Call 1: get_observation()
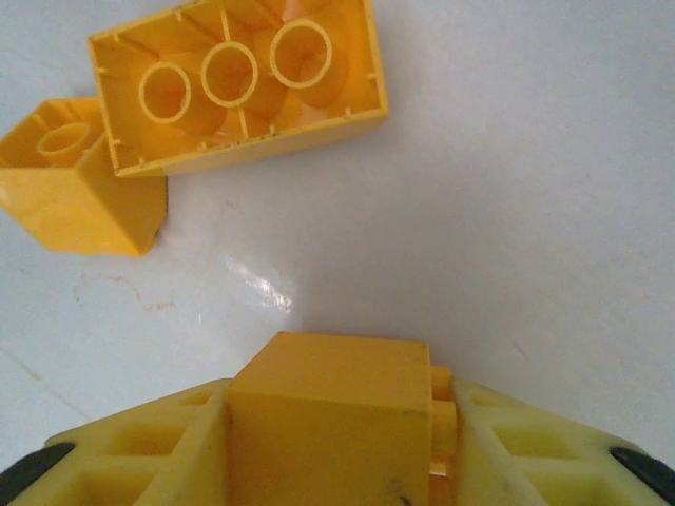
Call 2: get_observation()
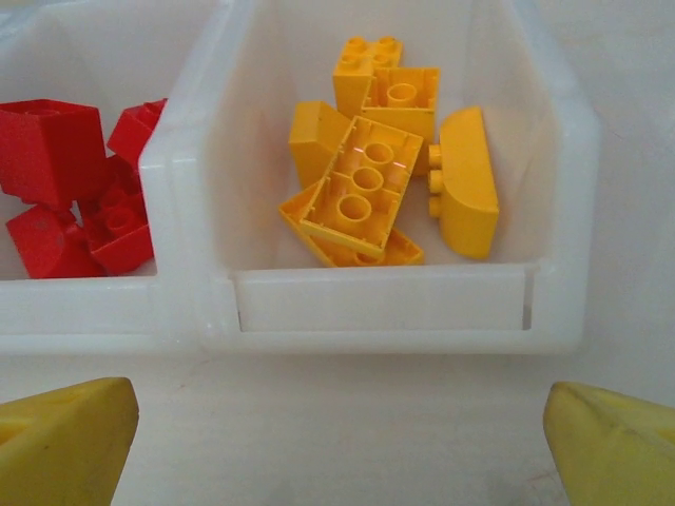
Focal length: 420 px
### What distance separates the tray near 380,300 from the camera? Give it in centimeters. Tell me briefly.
12.0 cm.

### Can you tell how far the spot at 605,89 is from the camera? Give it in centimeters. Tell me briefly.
23.1 cm from the camera.

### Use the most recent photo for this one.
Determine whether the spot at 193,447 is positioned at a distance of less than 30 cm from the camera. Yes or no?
Yes

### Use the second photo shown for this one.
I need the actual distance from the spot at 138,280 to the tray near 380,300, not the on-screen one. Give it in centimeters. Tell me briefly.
The distance is about 7.9 cm.

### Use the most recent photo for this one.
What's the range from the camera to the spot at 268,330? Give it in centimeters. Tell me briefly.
The depth is 12.5 cm.

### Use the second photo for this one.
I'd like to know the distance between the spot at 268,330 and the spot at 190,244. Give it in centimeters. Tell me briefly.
Best guess: 3.5 cm.

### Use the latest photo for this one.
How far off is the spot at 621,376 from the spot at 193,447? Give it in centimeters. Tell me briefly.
Close to 15.2 cm.

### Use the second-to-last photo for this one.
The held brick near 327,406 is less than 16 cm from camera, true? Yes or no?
Yes

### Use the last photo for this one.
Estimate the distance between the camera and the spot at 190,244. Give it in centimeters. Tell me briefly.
Looks like 12.3 cm.

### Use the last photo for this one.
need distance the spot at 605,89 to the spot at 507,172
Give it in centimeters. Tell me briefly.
Approximately 13.5 cm.

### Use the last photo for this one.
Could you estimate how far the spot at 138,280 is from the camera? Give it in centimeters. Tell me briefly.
13.5 cm from the camera.

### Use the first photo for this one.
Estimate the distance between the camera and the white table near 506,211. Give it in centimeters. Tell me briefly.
9.7 cm or so.

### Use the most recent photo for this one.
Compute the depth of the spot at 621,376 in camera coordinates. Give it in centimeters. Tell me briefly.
About 14.1 cm.

